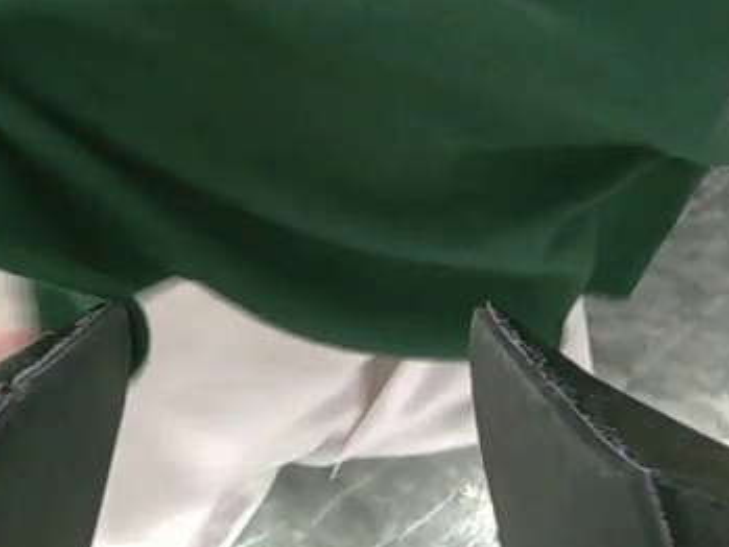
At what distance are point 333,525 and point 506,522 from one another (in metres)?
0.280

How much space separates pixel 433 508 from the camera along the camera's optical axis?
0.366 m

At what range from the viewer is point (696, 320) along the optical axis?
32.3cm

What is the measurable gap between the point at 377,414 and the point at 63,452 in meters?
0.227

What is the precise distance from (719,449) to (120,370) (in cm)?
9.7

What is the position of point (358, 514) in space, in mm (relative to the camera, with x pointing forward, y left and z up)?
(384, 3, -110)

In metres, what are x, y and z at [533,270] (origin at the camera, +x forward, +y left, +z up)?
(0.192, -0.039, 0.001)

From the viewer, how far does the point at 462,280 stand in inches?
7.46

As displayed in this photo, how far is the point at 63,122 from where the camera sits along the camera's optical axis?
0.480ft

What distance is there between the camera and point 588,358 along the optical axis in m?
0.338

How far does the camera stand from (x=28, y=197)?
14.6 cm

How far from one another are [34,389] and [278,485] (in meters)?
0.318

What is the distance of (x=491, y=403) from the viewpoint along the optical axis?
0.133 meters

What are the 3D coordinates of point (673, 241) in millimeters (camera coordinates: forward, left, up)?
(331, -122, 13)

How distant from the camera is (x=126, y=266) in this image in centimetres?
16.2

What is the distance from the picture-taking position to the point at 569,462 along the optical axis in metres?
0.091
